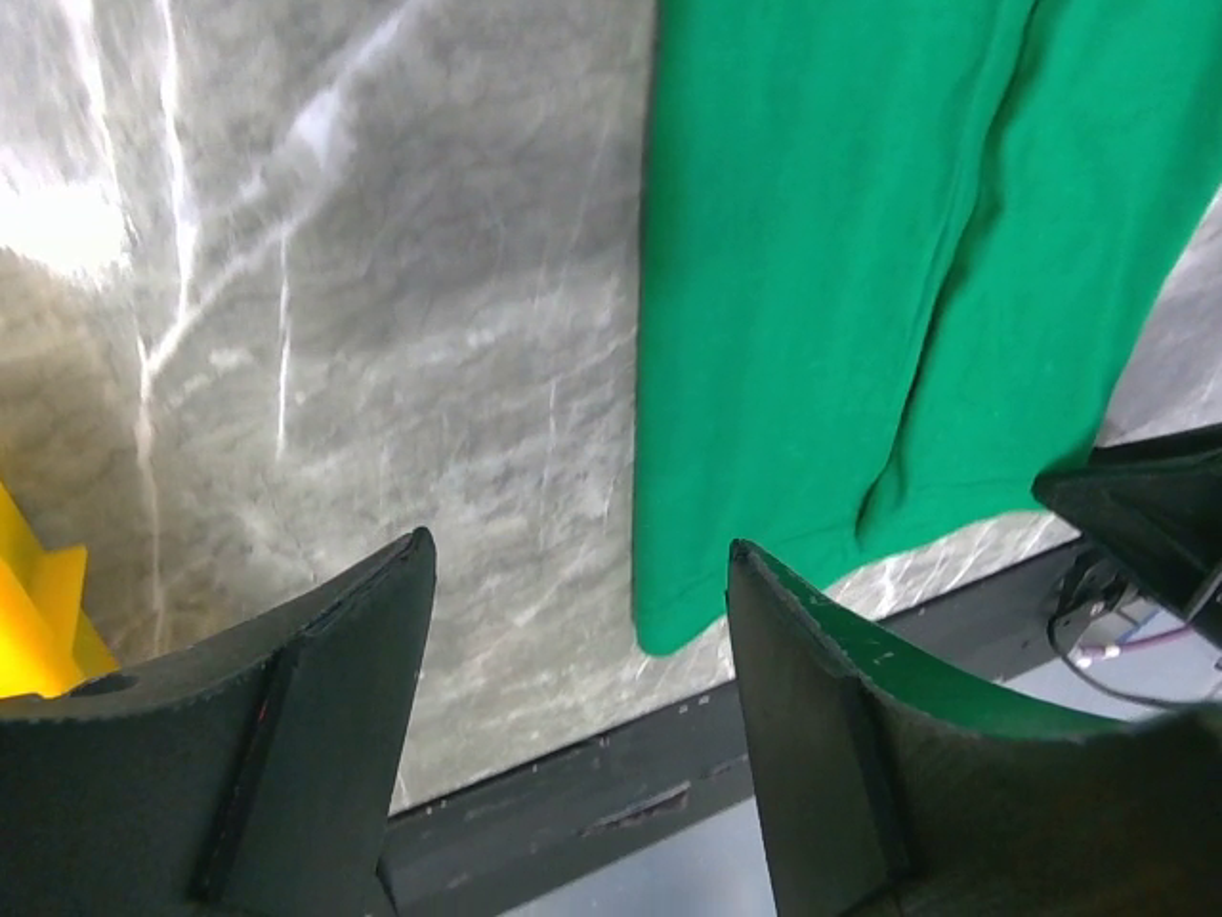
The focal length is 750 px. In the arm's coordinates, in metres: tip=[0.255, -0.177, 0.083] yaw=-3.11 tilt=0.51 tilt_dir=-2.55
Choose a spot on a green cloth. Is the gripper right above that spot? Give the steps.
Green cloth: at (923, 211)
Spot straight below the gripper: (472, 383)
Error right in the picture ≈ 0.142 m
Error up in the picture ≈ 0.032 m
Picture right, in the arm's axes = (cos(yaw), sin(yaw)) = (cos(-3.11), sin(-3.11)) = (-1.000, -0.032)
Picture up, in the arm's axes = (-sin(yaw), cos(yaw)) = (0.032, -1.000)
Move = error right × picture right + error up × picture up = 0.142 × (-1.000, -0.032) + 0.032 × (0.032, -1.000) = (-0.141, -0.037) m
Target = tip + move = (0.255, -0.177) + (-0.141, -0.037) = (0.114, -0.214) m
Distance to move = √((-0.141)² + (-0.037)²) = 0.146 m
Lined up (within 0.02 m)? 0.146 ≥ 0.02, so no
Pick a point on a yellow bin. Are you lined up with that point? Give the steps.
Yellow bin: at (52, 650)
Spot straight below the gripper: (472, 383)
Error right in the picture ≈ -0.095 m
Error up in the picture ≈ -0.004 m
Picture right, in the arm's axes = (cos(yaw), sin(yaw)) = (cos(-3.11), sin(-3.11)) = (-1.000, -0.032)
Picture up, in the arm's axes = (-sin(yaw), cos(yaw)) = (0.032, -1.000)
Move = error right × picture right + error up × picture up = -0.095 × (-1.000, -0.032) + (-0.004) × (0.032, -1.000) = (0.095, 0.007) m
Target = tip + move = (0.255, -0.177) + (0.095, 0.007) = (0.350, -0.170) m
Distance to move = √(0.095² + 0.007²) = 0.095 m
Lined up (within 0.02 m)? 0.095 ≥ 0.02, so no
